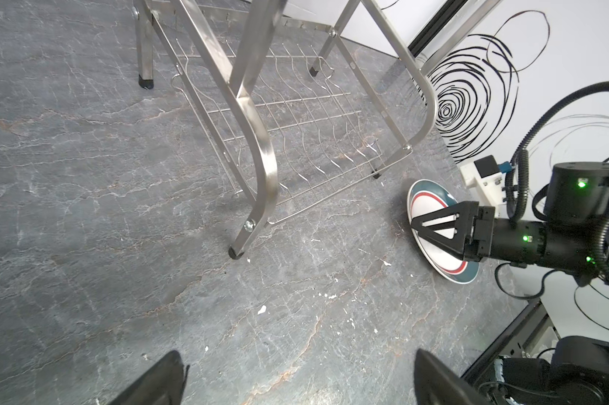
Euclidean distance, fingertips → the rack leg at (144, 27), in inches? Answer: 12.8
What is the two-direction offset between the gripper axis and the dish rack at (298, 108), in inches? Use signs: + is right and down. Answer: [0.1, -2.2]
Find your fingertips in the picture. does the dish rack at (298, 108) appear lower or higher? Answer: Higher
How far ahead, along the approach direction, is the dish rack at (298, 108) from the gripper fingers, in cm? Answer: 40.8
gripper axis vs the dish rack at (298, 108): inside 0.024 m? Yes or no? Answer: No
